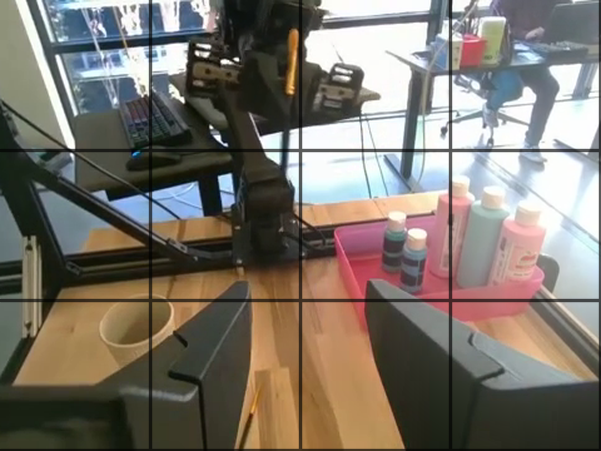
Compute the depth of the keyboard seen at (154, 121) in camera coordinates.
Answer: About 1.07 m
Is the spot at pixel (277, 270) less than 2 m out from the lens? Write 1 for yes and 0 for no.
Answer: 1
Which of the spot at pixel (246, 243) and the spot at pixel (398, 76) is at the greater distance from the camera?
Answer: The spot at pixel (398, 76)
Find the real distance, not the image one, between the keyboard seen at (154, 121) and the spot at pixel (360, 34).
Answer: About 2.74 m
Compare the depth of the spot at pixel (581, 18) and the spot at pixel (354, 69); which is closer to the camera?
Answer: The spot at pixel (354, 69)
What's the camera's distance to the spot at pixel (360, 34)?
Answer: About 3.33 m
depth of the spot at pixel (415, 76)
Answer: About 2.47 m
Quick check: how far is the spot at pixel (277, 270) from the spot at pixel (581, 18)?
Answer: About 2.57 m
